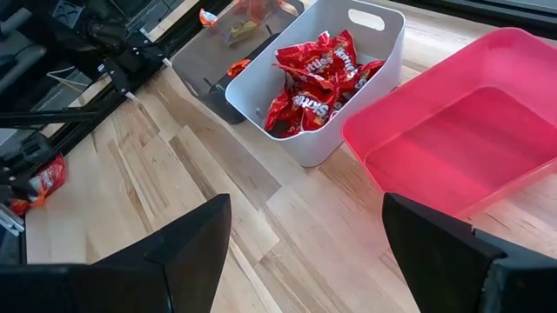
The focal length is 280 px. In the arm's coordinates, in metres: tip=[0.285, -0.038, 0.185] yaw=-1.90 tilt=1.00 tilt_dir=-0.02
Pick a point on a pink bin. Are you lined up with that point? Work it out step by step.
Pink bin: at (451, 142)
Going straight down, the gripper lands at: (385, 283)
Error right in the picture ≈ 0.092 m
Error up in the picture ≈ 0.131 m
Picture right, in the arm's axes = (cos(yaw), sin(yaw)) = (cos(-1.90), sin(-1.90)) = (-0.323, -0.946)
Picture up, in the arm's axes = (-sin(yaw), cos(yaw)) = (0.946, -0.323)
Move = error right * picture right + error up * picture up = 0.092 * (-0.323, -0.946) + 0.131 * (0.946, -0.323) = (0.094, -0.129) m
New position = tip + move = (0.285, -0.038) + (0.094, -0.129) = (0.379, -0.167) m
Length of the move = sqrt(0.094^2 + (-0.129)^2) = 0.160 m
Lined up (within 0.02 m)? 0.160 >= 0.02, so no
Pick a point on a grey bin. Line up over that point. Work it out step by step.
Grey bin: at (204, 60)
Going straight down, the gripper lands at: (385, 283)
Error right in the picture ≈ -0.223 m
Error up in the picture ≈ 0.353 m
Picture right, in the arm's axes = (cos(yaw), sin(yaw)) = (cos(-1.90), sin(-1.90)) = (-0.323, -0.946)
Picture up, in the arm's axes = (-sin(yaw), cos(yaw)) = (0.946, -0.323)
Move = error right * picture right + error up * picture up = -0.223 * (-0.323, -0.946) + 0.353 * (0.946, -0.323) = (0.406, 0.097) m
New position = tip + move = (0.285, -0.038) + (0.406, 0.097) = (0.691, 0.059) m
Length of the move = sqrt(0.406^2 + 0.097^2) = 0.417 m
Lined up before moving (within 0.02 m)? 0.417 >= 0.02, so no
